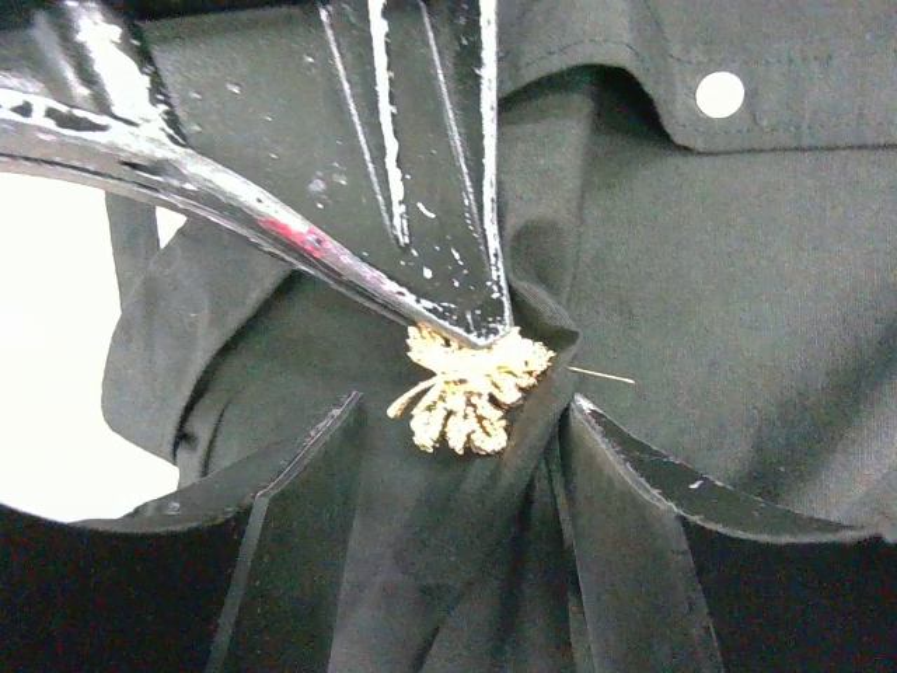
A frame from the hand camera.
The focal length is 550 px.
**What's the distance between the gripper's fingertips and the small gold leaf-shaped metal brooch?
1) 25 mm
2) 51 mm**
1)

